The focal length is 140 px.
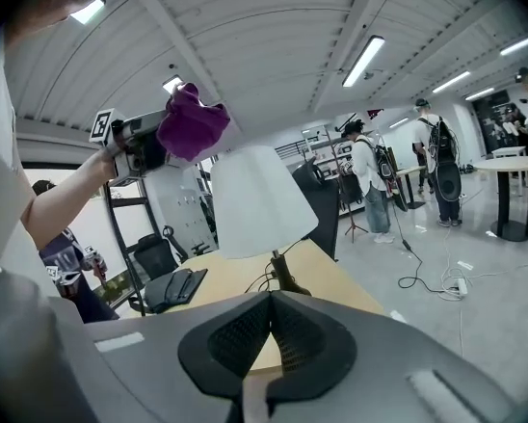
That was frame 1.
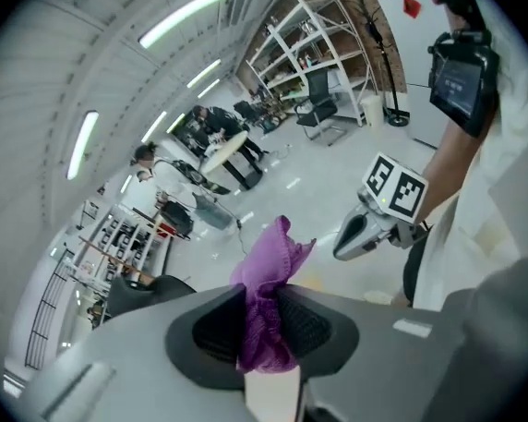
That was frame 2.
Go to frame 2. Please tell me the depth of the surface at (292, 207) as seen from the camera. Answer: 1.64 metres
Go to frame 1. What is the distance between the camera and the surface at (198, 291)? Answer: 0.53 metres
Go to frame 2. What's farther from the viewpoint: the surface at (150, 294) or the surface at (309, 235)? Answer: the surface at (309, 235)
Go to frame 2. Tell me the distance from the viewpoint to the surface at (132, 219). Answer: 2.78 metres
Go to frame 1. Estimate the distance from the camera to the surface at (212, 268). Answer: 0.75 metres
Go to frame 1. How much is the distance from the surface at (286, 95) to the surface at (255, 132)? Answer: 1.20 metres
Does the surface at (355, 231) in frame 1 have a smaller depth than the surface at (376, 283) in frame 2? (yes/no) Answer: no
